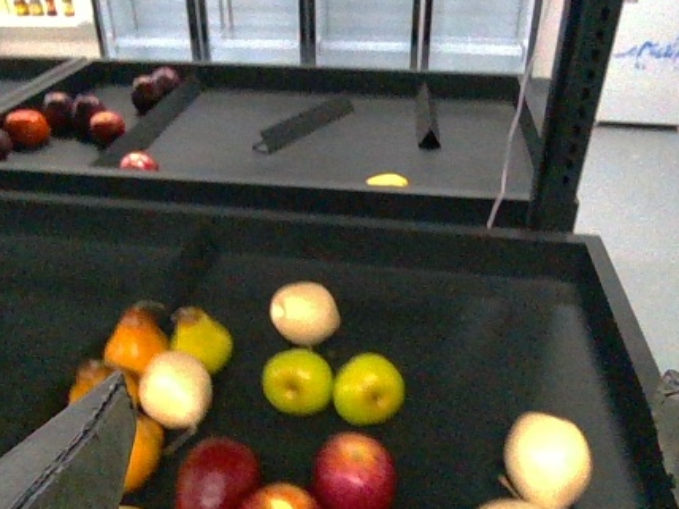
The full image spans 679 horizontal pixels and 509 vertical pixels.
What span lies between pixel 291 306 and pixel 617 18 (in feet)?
1.74

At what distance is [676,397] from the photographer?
96 millimetres

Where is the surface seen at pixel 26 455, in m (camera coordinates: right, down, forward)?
(-0.039, 0.025, 0.078)

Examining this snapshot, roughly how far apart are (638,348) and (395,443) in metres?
0.29

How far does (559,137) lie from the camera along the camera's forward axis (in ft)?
2.86

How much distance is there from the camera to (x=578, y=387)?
721 millimetres

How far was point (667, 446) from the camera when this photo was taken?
0.10m

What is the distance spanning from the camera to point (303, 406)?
0.67m

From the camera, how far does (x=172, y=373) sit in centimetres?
64.4

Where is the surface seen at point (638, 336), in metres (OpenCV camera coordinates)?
(0.339, 0.093, 0.719)

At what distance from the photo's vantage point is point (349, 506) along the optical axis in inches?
21.05

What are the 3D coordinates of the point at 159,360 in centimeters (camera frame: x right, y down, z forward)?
(-18.9, 11.2, 66.1)

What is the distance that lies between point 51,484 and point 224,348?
665mm

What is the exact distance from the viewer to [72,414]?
86 mm

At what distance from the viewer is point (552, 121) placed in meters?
0.87
